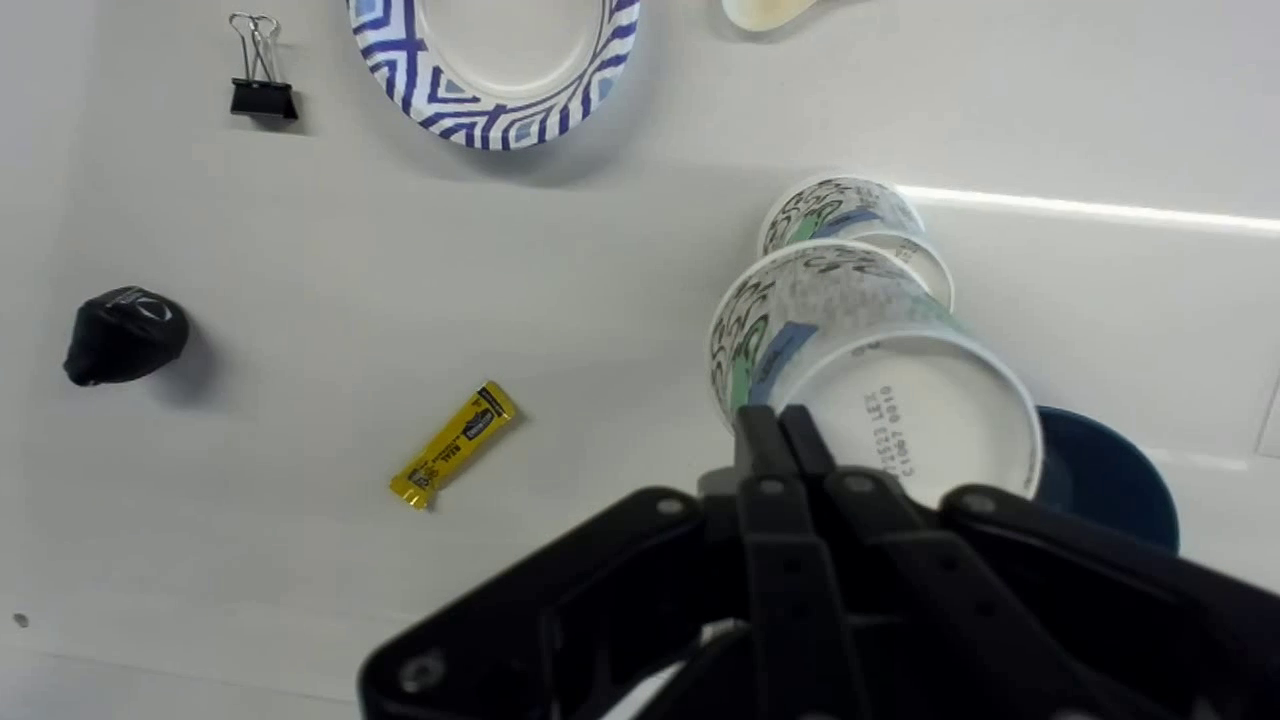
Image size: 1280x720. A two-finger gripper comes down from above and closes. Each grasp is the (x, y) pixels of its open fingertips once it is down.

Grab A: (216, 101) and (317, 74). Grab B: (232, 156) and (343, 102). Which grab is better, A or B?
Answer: A

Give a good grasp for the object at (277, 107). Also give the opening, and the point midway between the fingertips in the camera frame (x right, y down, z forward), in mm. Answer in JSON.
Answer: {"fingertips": [[268, 60], [272, 134]], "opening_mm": 41, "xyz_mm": [-218, -156, 428]}

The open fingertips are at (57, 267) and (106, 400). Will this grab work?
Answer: No

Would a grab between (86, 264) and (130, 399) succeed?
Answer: Yes

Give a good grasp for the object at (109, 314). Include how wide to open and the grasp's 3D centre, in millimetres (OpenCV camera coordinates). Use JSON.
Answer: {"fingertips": [[102, 277], [162, 386]], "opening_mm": 75, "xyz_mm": [-323, -21, 462]}

